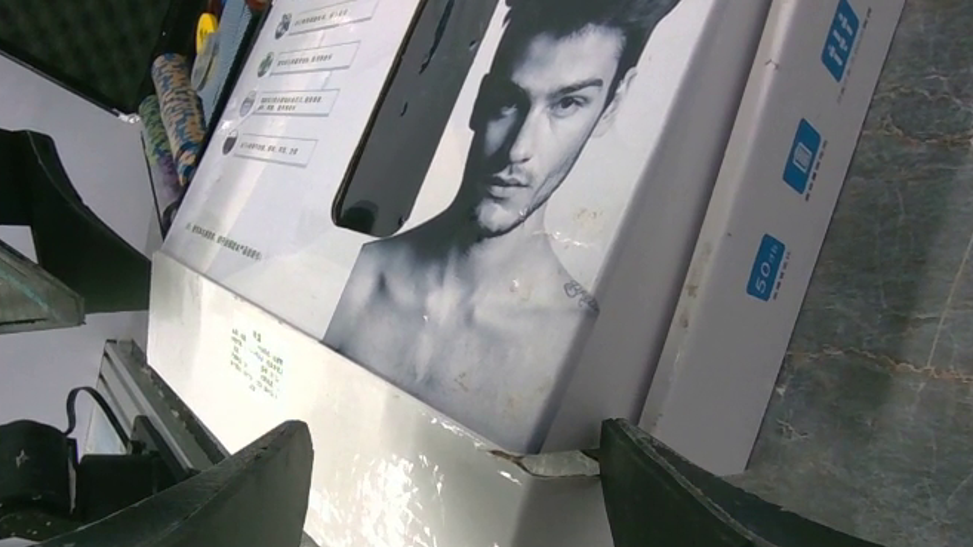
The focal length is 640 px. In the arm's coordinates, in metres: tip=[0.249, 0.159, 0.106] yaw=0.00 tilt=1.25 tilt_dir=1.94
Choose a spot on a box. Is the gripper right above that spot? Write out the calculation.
Box: pixel (827, 36)
Where the gripper would land: (463, 432)
Gap right in the picture ≈ 0.072 m
Gap up in the picture ≈ 0.095 m
Picture right, in the arm's axes = (cos(yaw), sin(yaw)) = (cos(0.00), sin(0.00)) = (1.000, 0.000)
Picture up, in the arm's axes = (-sin(yaw), cos(yaw)) = (0.000, 1.000)
Move = gap right · picture right + gap up · picture up = 0.072 · (1.000, 0.000) + 0.095 · (0.000, 1.000) = (0.072, 0.095) m
Target = tip + move = (0.249, 0.159) + (0.072, 0.095) = (0.321, 0.254) m
Distance to move = √(0.072² + 0.095²) = 0.119 m
Lined up (within 0.02 m)? 0.119 ≥ 0.02, so no
